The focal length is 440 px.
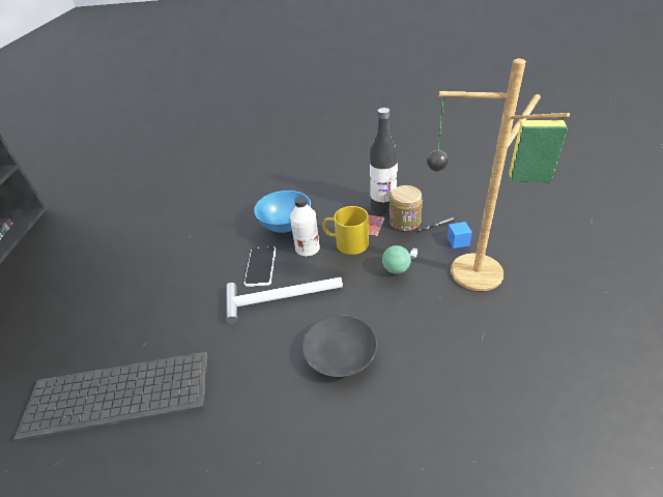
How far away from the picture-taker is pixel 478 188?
1.35 metres

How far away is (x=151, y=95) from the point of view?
2131 mm

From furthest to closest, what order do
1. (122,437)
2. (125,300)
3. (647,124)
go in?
(647,124)
(125,300)
(122,437)

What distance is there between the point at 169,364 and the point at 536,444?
726mm

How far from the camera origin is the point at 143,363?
3.087 ft

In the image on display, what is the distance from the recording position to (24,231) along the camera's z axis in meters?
1.35

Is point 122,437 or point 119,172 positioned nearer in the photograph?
point 122,437

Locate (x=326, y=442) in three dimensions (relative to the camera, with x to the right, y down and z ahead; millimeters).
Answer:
(-8, 353, 798)

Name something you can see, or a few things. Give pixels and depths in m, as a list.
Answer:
- ball (437, 161): 0.874 m
- block (459, 235): 1.132 m
- keyboard (114, 396): 0.887 m
- hammer (272, 295): 1.052 m

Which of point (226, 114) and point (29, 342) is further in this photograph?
point (226, 114)

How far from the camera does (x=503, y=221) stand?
1227mm

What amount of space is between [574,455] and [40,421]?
986 mm

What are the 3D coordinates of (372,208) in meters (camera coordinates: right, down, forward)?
(0.122, -0.119, 1.310)

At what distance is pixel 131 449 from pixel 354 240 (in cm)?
66.9

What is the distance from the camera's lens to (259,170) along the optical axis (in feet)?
5.03

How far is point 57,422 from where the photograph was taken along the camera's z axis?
33.43 inches

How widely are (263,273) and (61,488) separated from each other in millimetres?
587

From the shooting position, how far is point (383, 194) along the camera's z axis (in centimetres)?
125.0
